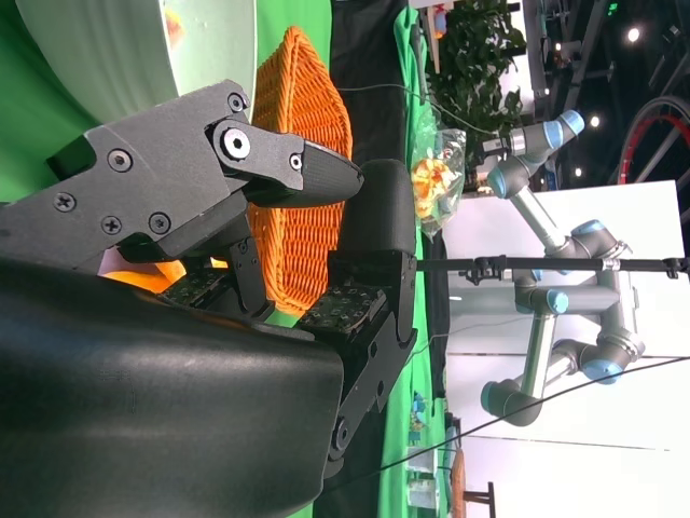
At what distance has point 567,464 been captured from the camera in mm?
1660

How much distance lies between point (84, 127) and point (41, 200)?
0.788 ft

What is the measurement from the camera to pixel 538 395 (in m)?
1.300

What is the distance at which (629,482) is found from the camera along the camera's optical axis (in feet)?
5.224

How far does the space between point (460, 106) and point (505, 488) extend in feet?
11.779

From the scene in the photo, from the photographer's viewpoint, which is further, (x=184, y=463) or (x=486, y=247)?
(x=486, y=247)

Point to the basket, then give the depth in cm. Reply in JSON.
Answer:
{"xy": [297, 240], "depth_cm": 52.2}

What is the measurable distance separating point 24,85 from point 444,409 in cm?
140.5

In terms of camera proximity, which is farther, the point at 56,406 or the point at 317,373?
the point at 317,373

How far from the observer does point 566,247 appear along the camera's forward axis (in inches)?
63.40

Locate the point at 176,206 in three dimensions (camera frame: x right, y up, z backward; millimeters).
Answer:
(-40, 12, -96)

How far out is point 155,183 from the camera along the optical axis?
0.093 metres

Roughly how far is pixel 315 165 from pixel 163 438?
8.5 cm

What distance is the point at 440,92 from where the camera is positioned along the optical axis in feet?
14.003

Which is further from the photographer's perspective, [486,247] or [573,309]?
[486,247]

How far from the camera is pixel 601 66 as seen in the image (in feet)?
15.420

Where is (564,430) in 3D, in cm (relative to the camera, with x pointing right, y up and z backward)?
(87.3, -70.2, -169.3)

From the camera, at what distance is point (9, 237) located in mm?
74
